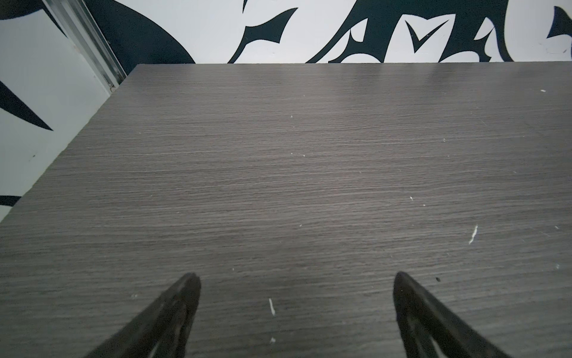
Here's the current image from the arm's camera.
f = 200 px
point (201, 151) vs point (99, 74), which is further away point (99, 74)
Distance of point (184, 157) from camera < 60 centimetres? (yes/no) yes
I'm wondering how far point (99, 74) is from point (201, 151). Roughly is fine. roughly 31 centimetres
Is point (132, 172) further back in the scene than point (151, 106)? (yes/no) no
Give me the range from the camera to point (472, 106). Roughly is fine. roughly 32 centimetres
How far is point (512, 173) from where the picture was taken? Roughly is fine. roughly 23 centimetres
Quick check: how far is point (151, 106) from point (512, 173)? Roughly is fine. roughly 48 centimetres
